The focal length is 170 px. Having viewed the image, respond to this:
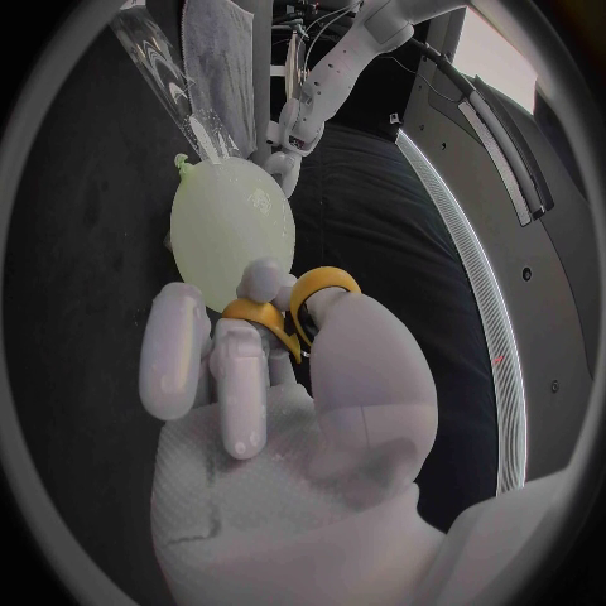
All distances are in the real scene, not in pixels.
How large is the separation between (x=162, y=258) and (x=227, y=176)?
120 mm

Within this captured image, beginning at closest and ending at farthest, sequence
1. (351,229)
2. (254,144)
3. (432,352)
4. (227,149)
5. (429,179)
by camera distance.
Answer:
1. (227,149)
2. (254,144)
3. (432,352)
4. (351,229)
5. (429,179)

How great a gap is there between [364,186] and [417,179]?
1048mm

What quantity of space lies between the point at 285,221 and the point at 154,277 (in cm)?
17.0

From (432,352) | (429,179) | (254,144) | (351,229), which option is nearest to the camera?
(254,144)

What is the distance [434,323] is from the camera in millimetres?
861

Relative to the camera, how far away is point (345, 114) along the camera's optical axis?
183.3cm

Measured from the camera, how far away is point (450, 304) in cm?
93.5

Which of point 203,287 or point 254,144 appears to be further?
point 254,144

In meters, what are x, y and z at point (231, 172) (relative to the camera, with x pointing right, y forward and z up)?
(-0.066, 0.142, 0.102)

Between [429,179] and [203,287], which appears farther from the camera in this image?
[429,179]

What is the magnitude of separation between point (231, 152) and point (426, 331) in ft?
3.63

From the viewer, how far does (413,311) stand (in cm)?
87.3

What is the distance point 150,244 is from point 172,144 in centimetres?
10.8

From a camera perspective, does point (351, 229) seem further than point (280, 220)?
Yes

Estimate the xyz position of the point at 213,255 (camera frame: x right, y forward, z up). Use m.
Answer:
(-0.083, 0.153, 0.037)

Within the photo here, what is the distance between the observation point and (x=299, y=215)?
1009 mm

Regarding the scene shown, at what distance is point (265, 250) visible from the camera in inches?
6.62

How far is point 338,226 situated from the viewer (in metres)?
1.02

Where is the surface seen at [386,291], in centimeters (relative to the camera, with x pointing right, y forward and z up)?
(50.6, 89.5, 5.1)

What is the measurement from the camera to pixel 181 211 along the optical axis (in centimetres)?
13.8

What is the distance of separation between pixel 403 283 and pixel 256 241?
1.04 metres

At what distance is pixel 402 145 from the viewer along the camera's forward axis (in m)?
1.88
